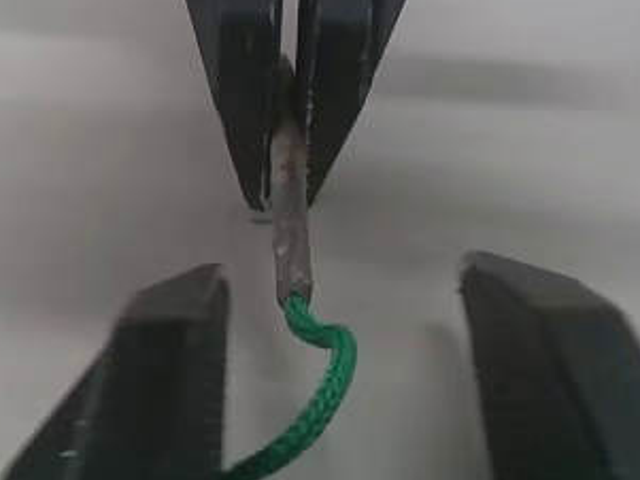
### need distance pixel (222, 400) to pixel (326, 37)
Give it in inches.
Somewhere around 1.8 inches.

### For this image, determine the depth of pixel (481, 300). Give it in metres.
0.092 metres or so.

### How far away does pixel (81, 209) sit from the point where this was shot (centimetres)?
12.1 centimetres or so.

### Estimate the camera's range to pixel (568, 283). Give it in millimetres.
I'd say 85 millimetres.

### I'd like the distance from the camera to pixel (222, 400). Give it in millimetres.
87 millimetres or so.

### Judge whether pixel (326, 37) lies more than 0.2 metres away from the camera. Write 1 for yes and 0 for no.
0

